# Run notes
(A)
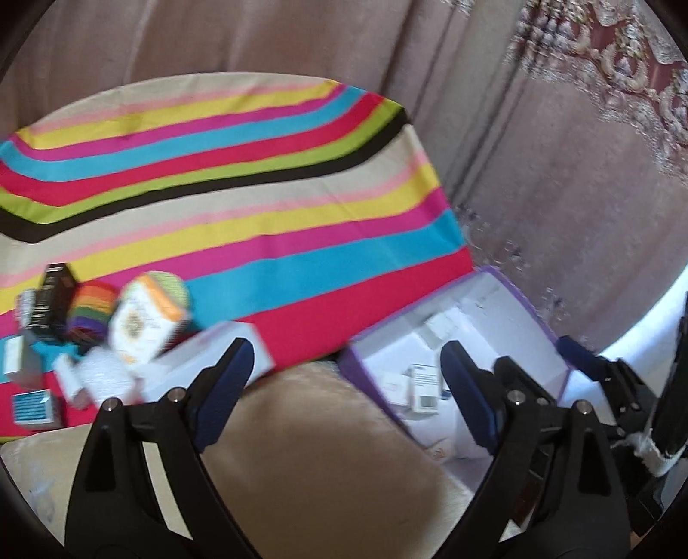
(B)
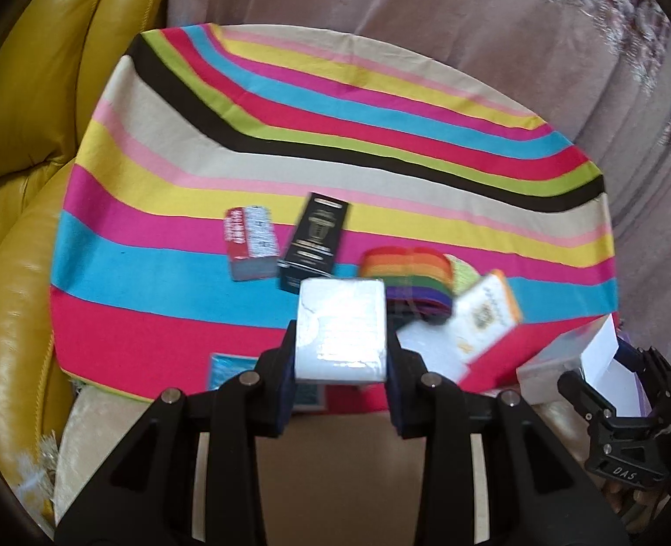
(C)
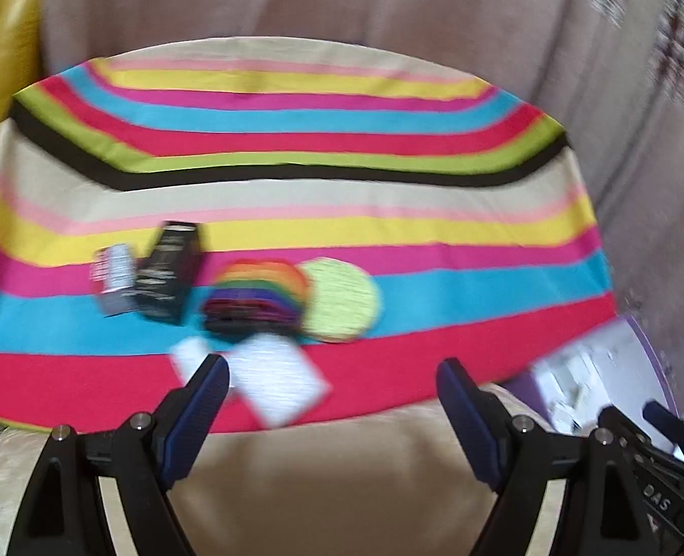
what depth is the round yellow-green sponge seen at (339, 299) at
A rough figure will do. Its depth is about 249 mm.
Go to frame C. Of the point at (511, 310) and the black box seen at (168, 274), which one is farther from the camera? It would be the point at (511, 310).
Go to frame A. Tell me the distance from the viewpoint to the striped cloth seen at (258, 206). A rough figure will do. That's 362 mm.
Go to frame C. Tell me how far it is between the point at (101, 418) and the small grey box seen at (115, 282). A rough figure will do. roughly 106 mm
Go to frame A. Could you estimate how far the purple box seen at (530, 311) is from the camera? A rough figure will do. 360 mm from the camera.
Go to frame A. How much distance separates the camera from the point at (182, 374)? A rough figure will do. 139 mm or so.
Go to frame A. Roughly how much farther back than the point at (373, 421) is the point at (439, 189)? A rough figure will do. The point at (439, 189) sits 244 mm further back.
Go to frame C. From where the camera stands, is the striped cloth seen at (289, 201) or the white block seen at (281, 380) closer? The white block is closer to the camera.
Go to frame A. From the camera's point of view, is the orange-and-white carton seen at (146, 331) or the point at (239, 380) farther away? The more distant is the orange-and-white carton seen at (146, 331).
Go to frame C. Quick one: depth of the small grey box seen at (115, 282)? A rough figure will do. I'd say 198 mm.
